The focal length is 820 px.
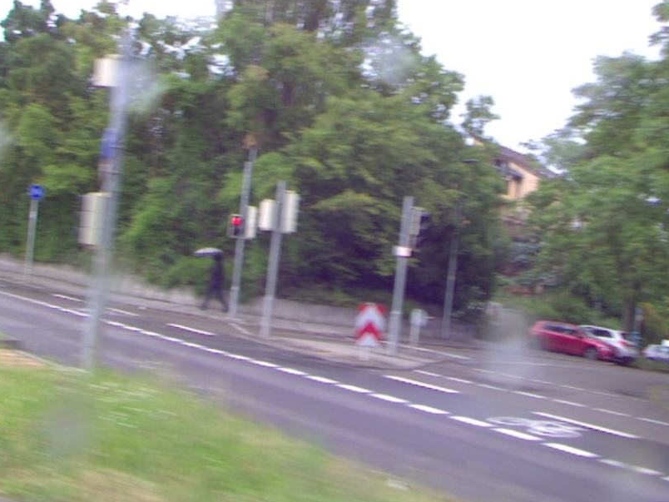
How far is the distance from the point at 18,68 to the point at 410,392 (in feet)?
84.9

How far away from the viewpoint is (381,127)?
23892 mm

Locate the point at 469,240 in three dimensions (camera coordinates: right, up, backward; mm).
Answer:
(4671, 339, -28279)

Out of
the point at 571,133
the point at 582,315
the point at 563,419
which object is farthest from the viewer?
the point at 582,315

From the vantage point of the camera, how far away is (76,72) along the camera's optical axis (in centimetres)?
2700

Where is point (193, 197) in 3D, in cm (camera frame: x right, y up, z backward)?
(-455, 165, -2679)

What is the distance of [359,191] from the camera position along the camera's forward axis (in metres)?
25.4

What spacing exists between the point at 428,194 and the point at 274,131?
533 cm

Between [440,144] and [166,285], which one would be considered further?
[440,144]

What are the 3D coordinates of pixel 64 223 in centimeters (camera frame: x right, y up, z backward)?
(-920, 88, -2837)

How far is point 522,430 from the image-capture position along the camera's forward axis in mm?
9683

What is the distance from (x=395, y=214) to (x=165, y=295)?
744cm

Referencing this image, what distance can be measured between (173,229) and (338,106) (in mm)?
6539

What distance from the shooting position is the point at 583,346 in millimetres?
34894

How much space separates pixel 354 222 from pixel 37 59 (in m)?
13.0

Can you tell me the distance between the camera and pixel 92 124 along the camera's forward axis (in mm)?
27500

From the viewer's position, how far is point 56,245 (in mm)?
28773

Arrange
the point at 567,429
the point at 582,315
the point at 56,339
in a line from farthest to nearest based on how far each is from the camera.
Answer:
the point at 582,315 > the point at 56,339 > the point at 567,429

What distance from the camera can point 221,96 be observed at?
1049 inches

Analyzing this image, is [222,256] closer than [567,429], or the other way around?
[567,429]

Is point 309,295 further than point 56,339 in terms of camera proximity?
Yes

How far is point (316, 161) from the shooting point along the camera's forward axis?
26.6 meters

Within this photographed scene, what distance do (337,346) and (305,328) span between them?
503 cm
